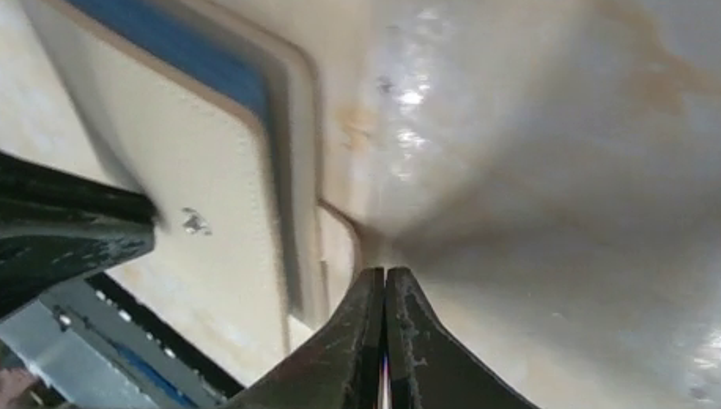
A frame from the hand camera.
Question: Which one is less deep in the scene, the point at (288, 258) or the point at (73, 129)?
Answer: the point at (288, 258)

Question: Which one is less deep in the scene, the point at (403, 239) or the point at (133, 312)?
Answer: the point at (403, 239)

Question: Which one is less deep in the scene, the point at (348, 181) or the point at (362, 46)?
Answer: the point at (362, 46)

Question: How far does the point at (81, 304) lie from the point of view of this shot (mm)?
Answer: about 421 millimetres

